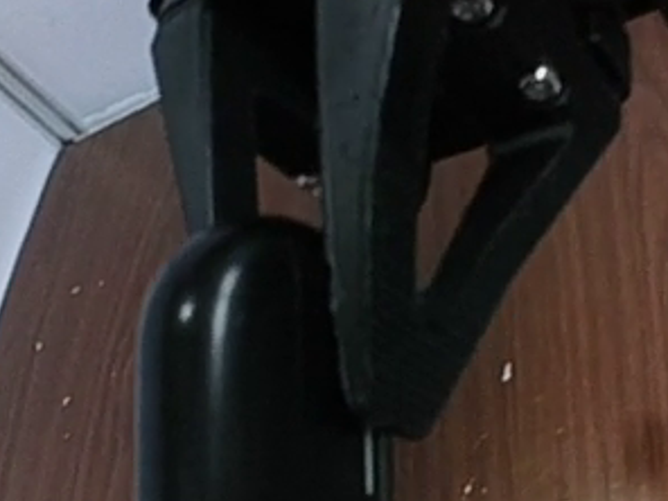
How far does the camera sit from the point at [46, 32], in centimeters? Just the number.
77.1

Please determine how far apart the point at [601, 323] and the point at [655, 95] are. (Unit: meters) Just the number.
0.149

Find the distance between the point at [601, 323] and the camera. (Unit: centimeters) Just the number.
35.1

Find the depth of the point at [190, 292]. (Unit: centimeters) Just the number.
9.7

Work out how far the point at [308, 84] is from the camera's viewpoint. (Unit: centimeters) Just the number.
14.3

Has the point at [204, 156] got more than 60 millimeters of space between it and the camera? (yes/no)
Yes.

